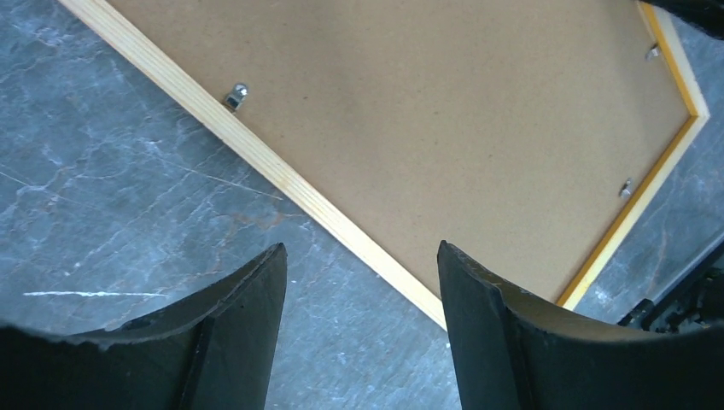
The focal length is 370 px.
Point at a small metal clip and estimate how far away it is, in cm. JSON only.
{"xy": [235, 97], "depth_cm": 21.9}
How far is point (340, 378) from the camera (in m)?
0.278
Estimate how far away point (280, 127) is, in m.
0.231
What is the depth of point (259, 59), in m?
0.221
